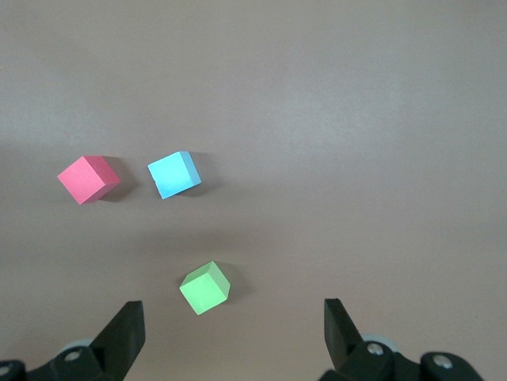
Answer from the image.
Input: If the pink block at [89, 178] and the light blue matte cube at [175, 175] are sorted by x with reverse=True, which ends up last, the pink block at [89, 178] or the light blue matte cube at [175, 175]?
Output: The pink block
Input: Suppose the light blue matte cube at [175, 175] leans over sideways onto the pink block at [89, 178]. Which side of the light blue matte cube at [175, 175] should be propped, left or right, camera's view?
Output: Left
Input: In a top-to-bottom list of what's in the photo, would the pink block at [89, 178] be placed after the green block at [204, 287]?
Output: No
